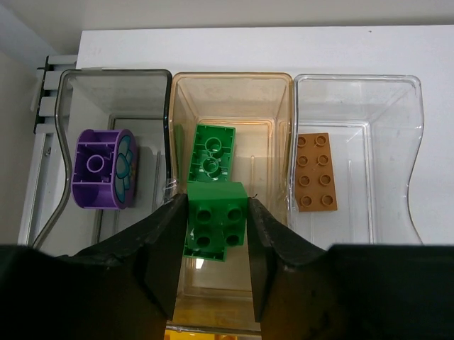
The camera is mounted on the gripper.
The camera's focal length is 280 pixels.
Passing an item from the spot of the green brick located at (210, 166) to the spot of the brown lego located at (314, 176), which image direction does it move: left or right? right
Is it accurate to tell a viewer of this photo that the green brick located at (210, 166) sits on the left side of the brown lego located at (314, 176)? yes
